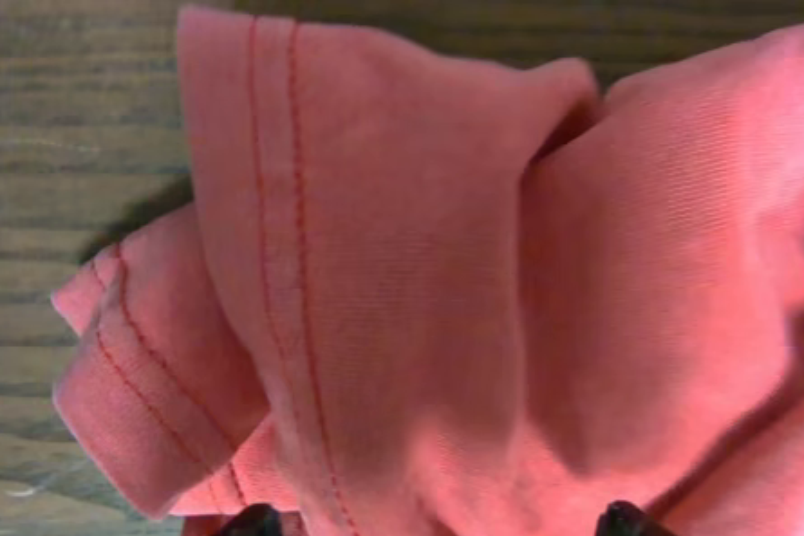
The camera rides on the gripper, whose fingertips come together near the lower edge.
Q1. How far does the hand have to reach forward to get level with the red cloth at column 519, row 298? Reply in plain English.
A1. Close to 22 millimetres.

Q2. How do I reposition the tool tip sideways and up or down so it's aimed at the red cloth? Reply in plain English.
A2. That's 14 millimetres right and 32 millimetres up.

